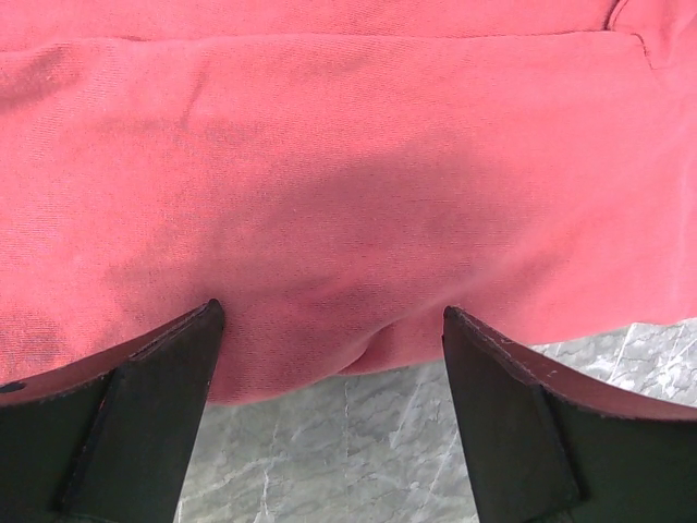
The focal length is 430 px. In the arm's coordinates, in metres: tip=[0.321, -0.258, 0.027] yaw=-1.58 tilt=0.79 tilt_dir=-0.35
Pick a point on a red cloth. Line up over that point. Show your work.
Red cloth: pixel (342, 169)
Going straight down, the gripper lands at: (319, 305)
Gap right in the image: about 0.009 m
Gap up in the image: about 0.050 m
Image right, in the arm's axes = (cos(yaw), sin(yaw)) = (cos(-1.58), sin(-1.58)) = (-0.009, -1.000)
Image up, in the arm's axes = (-sin(yaw), cos(yaw)) = (1.000, -0.009)
Move = gap right * image right + gap up * image up = 0.009 * (-0.009, -1.000) + 0.050 * (1.000, -0.009) = (0.050, -0.009) m
Target = tip + move = (0.321, -0.258) + (0.050, -0.009) = (0.371, -0.267) m
Length of the move = sqrt(0.050^2 + (-0.009)^2) = 0.051 m
Lined up before the move (within 0.02 m)? 0.051 >= 0.02, so no
